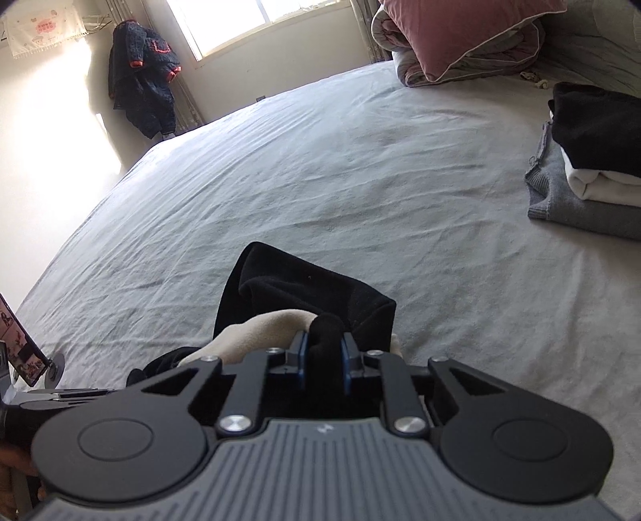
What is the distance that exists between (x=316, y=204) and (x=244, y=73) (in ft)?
7.747

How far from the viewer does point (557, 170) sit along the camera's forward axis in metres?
0.233

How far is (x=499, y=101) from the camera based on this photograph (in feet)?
1.496

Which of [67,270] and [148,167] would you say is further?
[148,167]

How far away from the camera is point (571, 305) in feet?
0.568

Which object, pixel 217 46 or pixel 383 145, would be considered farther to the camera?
pixel 217 46

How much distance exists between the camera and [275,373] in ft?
0.282

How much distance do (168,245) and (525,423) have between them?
550mm

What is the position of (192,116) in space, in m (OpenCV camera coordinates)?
(-1.174, -1.355, 2.272)

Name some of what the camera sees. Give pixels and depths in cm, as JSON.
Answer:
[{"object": "dark jacket", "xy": [144, 80], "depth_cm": 171.9}]

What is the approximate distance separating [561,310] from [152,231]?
0.691m

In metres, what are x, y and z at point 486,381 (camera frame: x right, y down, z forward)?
(0.045, 0.032, 0.068)

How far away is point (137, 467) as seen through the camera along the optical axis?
37mm

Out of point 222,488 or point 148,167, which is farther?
point 148,167

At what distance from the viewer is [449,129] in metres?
0.430

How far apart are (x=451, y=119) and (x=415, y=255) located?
13.55 inches

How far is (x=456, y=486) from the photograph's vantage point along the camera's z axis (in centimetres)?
3.6

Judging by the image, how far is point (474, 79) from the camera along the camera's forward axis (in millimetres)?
609
